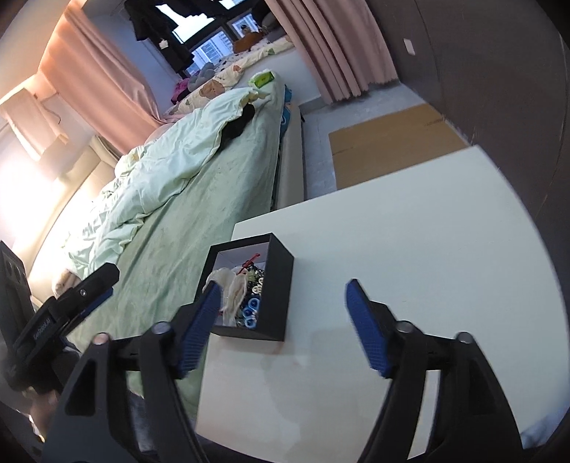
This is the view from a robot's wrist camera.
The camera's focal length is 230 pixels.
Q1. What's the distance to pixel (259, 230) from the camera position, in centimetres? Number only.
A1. 37.6

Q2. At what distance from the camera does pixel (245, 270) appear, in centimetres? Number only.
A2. 28.4

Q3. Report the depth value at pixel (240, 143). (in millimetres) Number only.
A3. 701

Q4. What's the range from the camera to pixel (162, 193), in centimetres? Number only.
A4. 70.0

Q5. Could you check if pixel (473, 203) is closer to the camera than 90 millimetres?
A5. no

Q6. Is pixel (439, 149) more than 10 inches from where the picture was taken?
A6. yes

